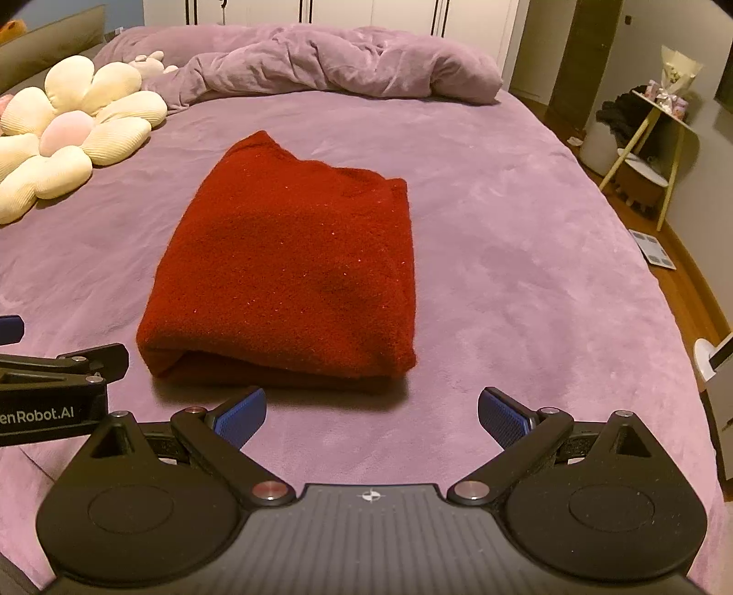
Input: How far does the bed seen at (x=527, y=256) lie from the point of view of this shot? Reply in plain English.
Output: Looks like 0.379 meters.
Input: Tell me whether the spot at (x=252, y=256) is closer to the camera than the spot at (x=533, y=49).
Output: yes
Input: Camera-to-folded red garment seen at (x=293, y=266) range? Reply in plain English.
Output: About 0.238 meters.
Input: Camera-to-spot at (x=217, y=174) range? Reply in plain English.
Output: The camera is 0.317 meters from the spot at (x=217, y=174).
Input: Which object has the greater depth, the spot at (x=631, y=140) or the spot at (x=293, y=383)? Reply in plain English.
Output: Looks like the spot at (x=631, y=140).
Input: Work out how far the spot at (x=222, y=152) is from the camera's viewpoint. Reply in plain English.
Output: I'd estimate 0.531 meters.
Input: From the camera, how far is the spot at (x=317, y=258)? Reply in plain English.
Output: It's roughly 0.241 meters from the lens.
